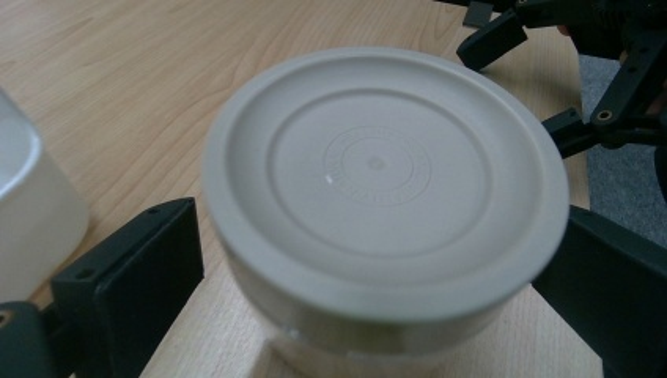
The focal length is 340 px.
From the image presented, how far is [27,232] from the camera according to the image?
0.121 metres

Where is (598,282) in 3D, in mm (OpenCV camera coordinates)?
(54, 19, 69)

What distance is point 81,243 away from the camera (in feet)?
0.519

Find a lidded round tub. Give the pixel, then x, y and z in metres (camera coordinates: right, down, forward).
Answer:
(386, 196), at (0.012, 0.001, 0.076)

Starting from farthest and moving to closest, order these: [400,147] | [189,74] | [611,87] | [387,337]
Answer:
1. [189,74]
2. [611,87]
3. [400,147]
4. [387,337]

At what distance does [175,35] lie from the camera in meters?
0.271

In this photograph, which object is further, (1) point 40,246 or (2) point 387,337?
(1) point 40,246

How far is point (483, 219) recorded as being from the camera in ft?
0.234

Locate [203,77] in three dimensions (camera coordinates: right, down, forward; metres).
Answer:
(-0.091, -0.078, 0.237)

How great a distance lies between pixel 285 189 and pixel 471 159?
4.5 centimetres

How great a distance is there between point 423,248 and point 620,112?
13.4cm

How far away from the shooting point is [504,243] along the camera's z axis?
0.065 m

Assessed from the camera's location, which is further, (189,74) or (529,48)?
(529,48)

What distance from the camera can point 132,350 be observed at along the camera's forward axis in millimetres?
64

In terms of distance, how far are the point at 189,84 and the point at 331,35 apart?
0.384 feet

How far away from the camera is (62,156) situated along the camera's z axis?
19.2cm

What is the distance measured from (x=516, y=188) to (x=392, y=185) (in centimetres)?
2.7

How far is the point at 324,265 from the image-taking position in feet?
0.204
